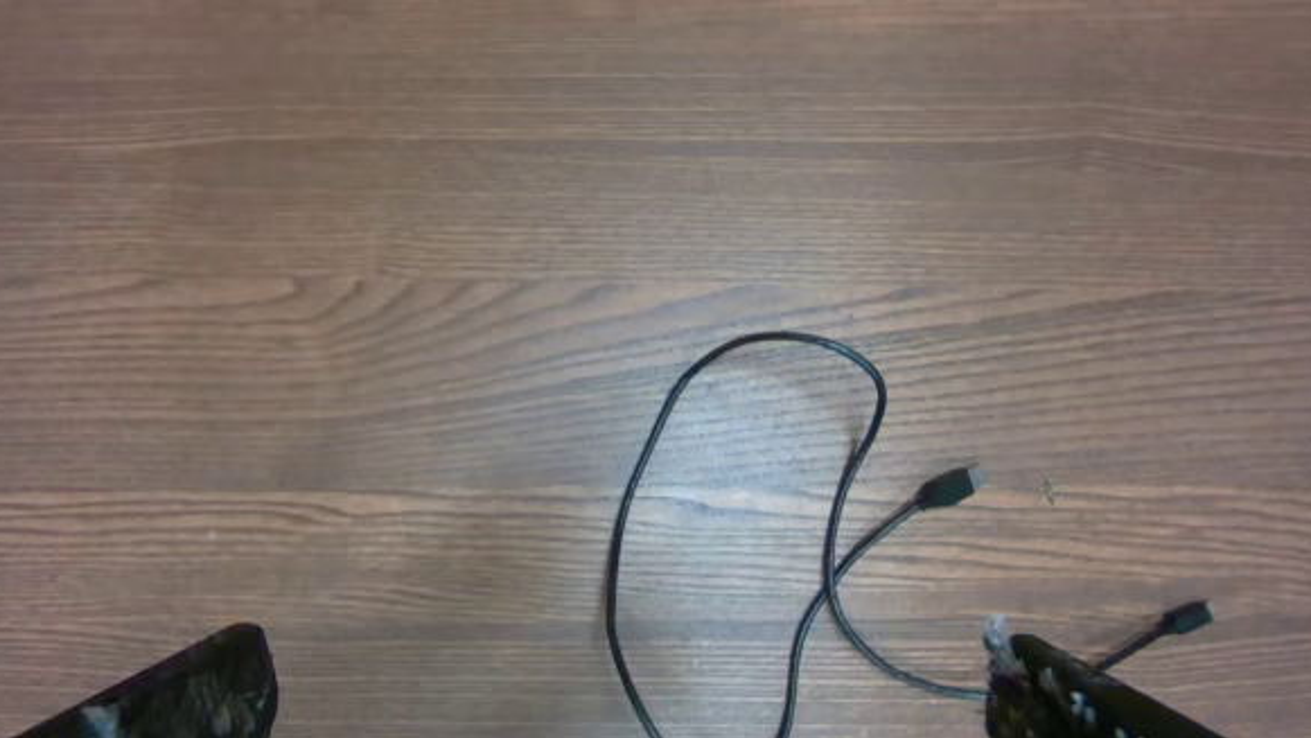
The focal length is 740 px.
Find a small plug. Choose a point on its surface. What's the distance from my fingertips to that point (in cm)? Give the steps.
Where the fingertips would meet: at (632, 667), depth ≈ 9.5 cm
Small plug: at (955, 484), depth ≈ 41.6 cm
Forward = object depth - fingertip depth = 41.6 - 9.5 = 32.1 cm
Right of the fingertips ≈ 18.1 cm
Down from the fingertips ≈ 1.0 cm
Straight-line distance = sqrt(forward^2 + right^2 + down^2) = sqrt(32.1^2 + 18.1^2 + 1.0^2) = 36.9 cm
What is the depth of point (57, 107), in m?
0.435
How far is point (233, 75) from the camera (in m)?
0.444
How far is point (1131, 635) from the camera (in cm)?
41.0
